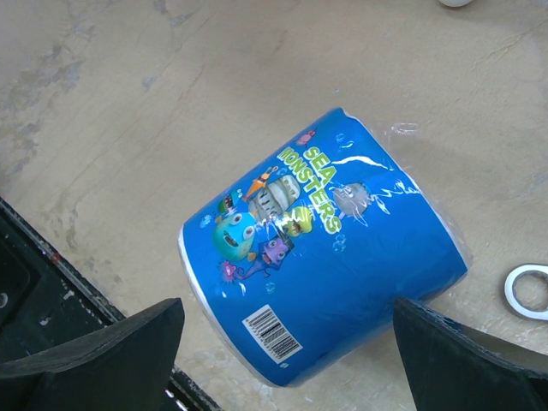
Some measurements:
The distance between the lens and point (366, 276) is 5.8 in.
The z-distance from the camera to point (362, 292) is 5.8 in.
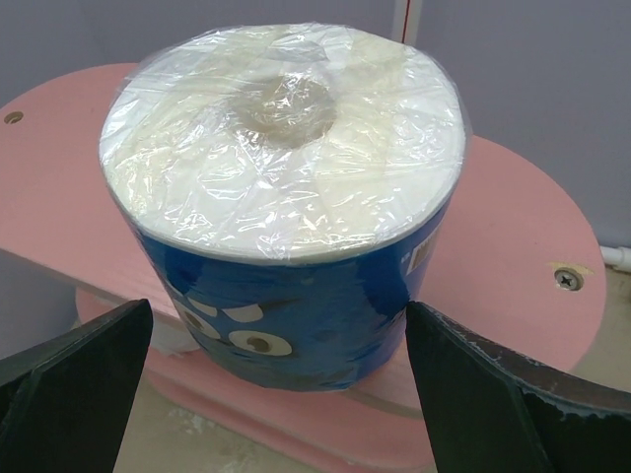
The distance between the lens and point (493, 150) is 10.2 in.
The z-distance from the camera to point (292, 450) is 18.6 in.
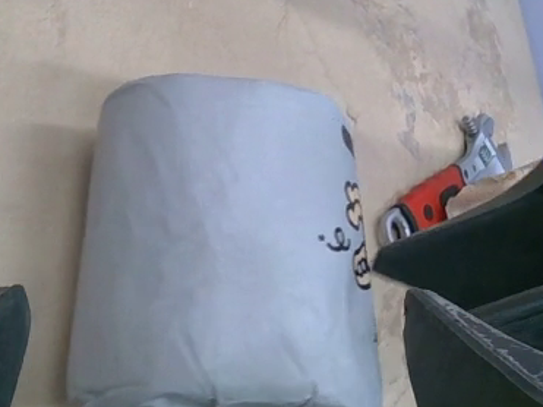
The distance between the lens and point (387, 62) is 19.9 in.
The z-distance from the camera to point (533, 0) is 34.1 in.
